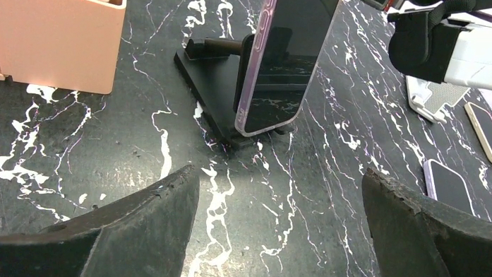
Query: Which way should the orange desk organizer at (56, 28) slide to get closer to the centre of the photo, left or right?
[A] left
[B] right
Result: B
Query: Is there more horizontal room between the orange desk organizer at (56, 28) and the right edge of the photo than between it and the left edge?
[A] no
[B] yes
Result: B
